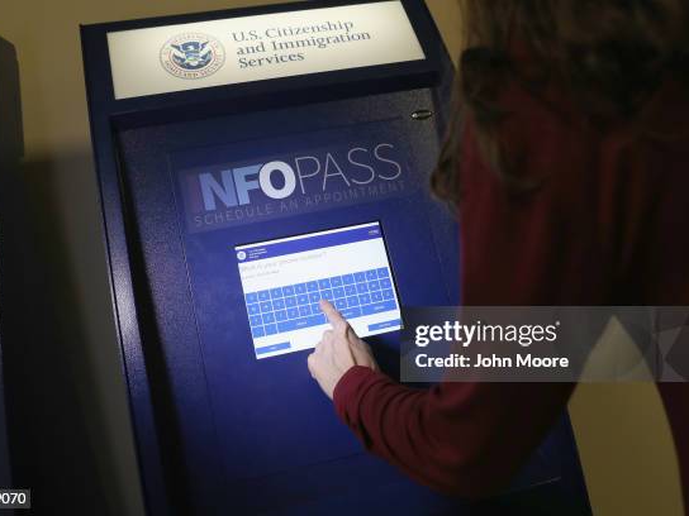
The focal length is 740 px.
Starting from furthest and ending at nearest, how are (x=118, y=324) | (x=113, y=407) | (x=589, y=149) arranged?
1. (x=113, y=407)
2. (x=118, y=324)
3. (x=589, y=149)

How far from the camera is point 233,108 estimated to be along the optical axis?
4.53 feet

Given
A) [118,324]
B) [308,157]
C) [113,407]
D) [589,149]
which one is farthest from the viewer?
[113,407]

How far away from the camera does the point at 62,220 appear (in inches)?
71.7

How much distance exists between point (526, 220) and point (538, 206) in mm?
19

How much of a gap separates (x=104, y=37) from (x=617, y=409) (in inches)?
64.0

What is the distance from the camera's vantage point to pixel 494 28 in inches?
29.0

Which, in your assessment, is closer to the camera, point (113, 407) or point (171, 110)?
point (171, 110)

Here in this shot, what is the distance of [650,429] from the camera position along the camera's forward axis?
206cm

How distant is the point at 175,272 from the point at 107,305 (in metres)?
0.60

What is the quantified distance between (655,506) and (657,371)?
1.41 metres

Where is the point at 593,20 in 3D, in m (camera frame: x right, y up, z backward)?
(0.23, 0.22, -0.68)

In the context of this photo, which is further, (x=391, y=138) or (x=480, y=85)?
(x=391, y=138)

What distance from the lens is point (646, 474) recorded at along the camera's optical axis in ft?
6.74

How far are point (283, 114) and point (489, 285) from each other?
2.60ft

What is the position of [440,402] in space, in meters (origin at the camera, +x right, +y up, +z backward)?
(0.11, -0.16, -0.84)

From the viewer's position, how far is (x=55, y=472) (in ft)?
5.71

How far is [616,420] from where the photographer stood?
2.07 m

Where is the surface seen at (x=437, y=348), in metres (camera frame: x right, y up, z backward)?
(0.17, -0.17, -1.35)

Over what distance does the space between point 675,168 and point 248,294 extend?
80 cm

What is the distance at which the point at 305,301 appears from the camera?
1.32 metres

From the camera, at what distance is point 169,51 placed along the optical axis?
54.2 inches

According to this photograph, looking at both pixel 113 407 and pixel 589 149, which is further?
pixel 113 407
